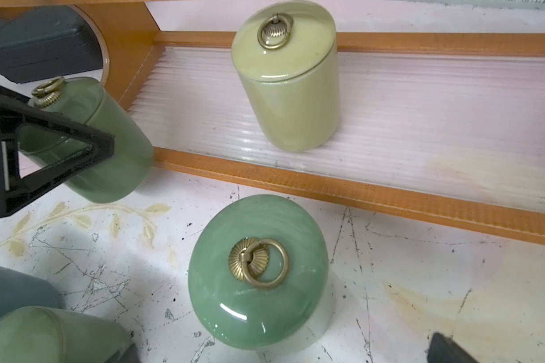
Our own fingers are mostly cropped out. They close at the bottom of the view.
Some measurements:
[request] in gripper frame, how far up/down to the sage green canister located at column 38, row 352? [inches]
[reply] Down 2.7 inches
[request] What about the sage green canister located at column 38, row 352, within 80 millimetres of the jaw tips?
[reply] No
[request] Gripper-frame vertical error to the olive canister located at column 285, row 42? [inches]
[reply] Up 3.1 inches
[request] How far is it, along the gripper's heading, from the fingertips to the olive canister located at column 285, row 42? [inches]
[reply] 6.2 inches
